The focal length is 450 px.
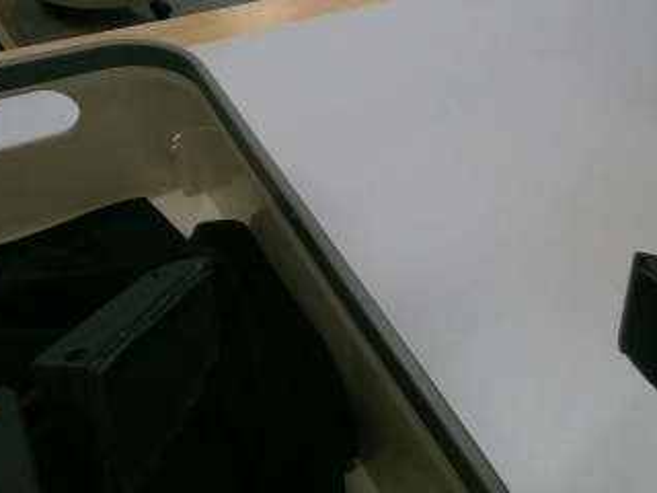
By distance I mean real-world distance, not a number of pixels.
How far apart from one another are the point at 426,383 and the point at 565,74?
1.191 feet

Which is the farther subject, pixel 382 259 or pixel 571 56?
pixel 571 56

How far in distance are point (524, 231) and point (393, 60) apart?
0.199 meters

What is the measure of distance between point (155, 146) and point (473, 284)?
0.608ft

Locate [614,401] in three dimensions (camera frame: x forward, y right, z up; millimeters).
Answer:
(192, 131, -71)

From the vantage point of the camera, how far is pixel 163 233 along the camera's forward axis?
23.4 centimetres

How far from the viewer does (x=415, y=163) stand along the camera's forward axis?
292 millimetres

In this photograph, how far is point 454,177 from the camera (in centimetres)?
28.4

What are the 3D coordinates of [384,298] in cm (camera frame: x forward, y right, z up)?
(22.7, 2.9, -2.7)

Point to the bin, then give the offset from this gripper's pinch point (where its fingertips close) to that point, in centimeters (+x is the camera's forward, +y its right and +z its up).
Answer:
(276, 220), offset (5.9, -4.1, 1.6)

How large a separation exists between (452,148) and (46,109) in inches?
10.98

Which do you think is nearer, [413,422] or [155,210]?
[413,422]

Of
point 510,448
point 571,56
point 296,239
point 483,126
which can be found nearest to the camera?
point 296,239

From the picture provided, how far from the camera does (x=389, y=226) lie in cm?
25.7

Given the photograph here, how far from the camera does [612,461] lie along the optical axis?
0.578 ft

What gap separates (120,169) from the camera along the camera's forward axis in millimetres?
247

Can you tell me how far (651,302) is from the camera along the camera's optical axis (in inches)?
2.96

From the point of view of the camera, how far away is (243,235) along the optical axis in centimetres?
20.4
